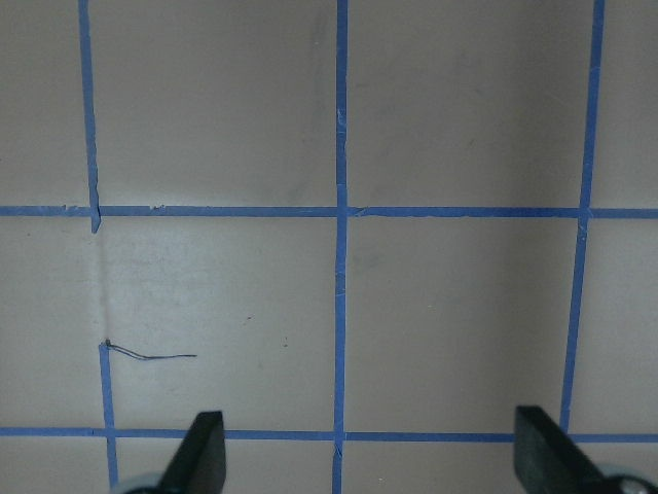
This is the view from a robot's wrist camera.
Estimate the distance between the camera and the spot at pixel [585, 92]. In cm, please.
45.3

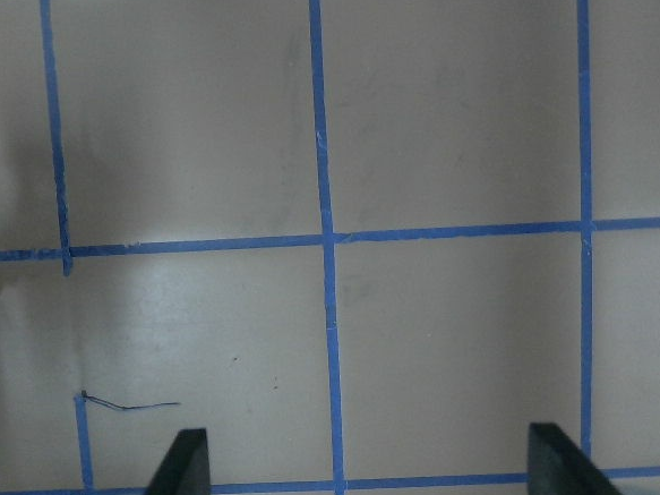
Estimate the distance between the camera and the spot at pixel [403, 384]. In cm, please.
50.3

